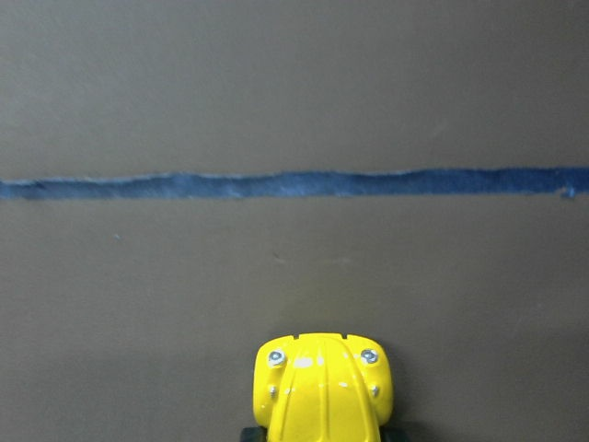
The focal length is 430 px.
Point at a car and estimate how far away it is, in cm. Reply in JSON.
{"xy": [322, 384], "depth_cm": 13.5}
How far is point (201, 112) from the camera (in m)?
0.16
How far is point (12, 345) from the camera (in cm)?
16.2
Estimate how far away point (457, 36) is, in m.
0.16
